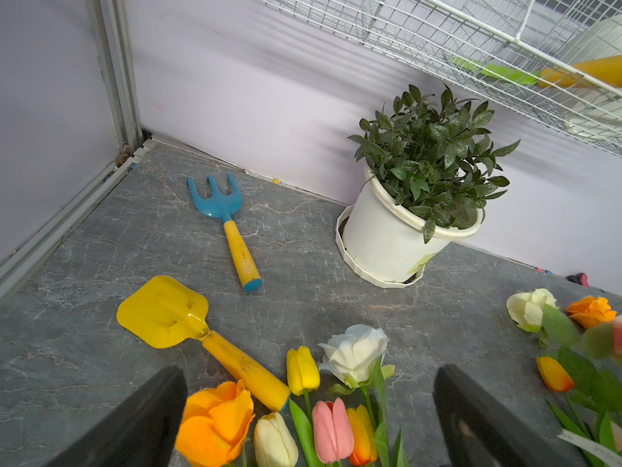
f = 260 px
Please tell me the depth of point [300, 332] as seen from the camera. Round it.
Point [300, 332] sits about 33 cm away.

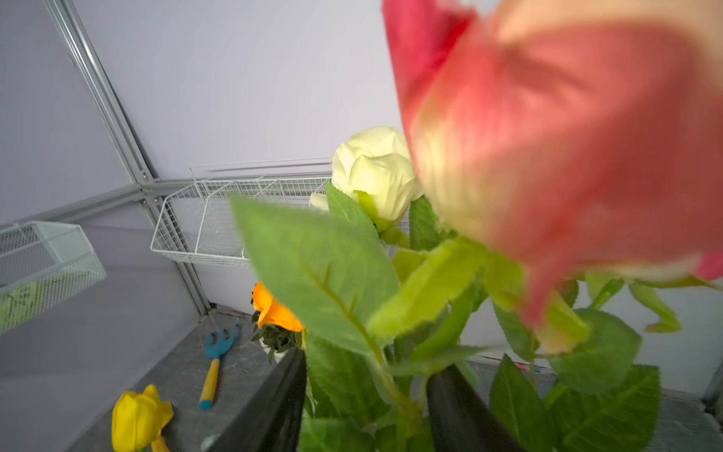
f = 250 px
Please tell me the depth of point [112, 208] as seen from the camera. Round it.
Point [112, 208] sits about 60 cm away.

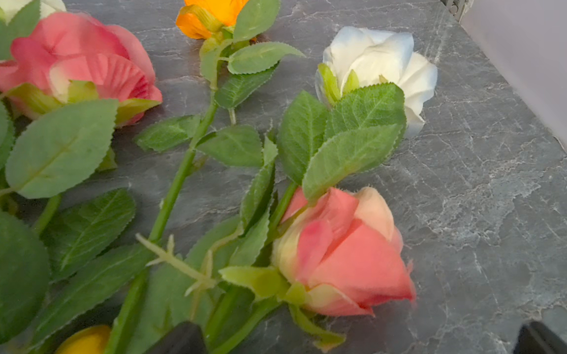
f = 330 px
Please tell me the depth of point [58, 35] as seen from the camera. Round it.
Point [58, 35] sits about 21 cm away.

